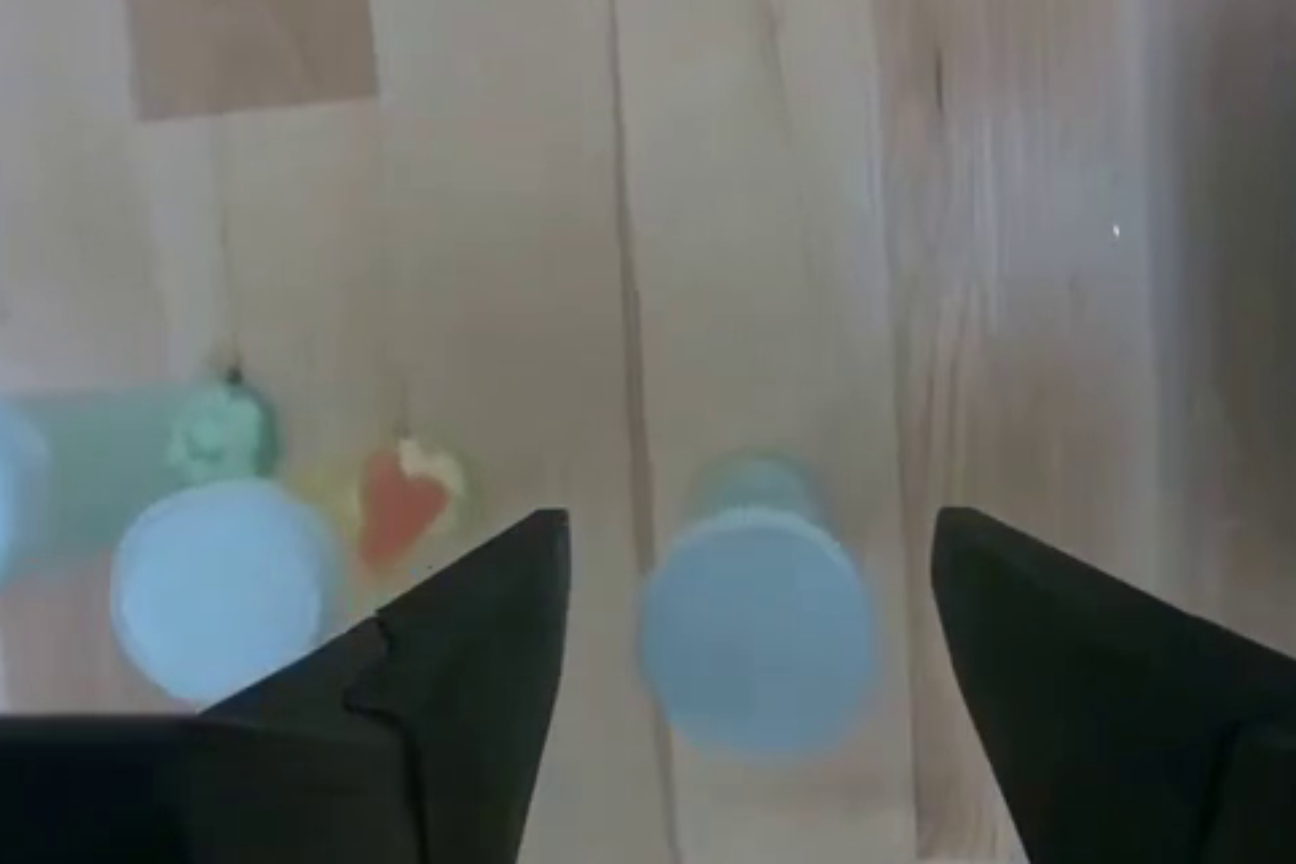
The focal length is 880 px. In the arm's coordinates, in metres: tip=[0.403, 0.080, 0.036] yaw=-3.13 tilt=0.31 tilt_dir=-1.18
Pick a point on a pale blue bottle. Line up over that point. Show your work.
Pale blue bottle: pixel (755, 634)
Spot straight below the gripper: (755, 543)
Error right in the image ≈ 0.000 m
Error up in the image ≈ -0.007 m
Image right, in the arm's axes = (cos(yaw), sin(yaw)) = (cos(-3.13), sin(-3.13)) = (-1.000, -0.012)
Image up, in the arm's axes = (-sin(yaw), cos(yaw)) = (0.012, -1.000)
Move = error right × image right + error up × image up = 0.000 × (-1.000, -0.012) + (-0.007) × (0.012, -1.000) = (0.000, 0.007) m
New position = tip + move = (0.403, 0.080) + (0.000, 0.007) = (0.403, 0.087) m
Length of the move = √(0.000² + 0.007²) = 0.007 m
Already lined up (within 0.02 m)? 0.007 < 0.02, so yes
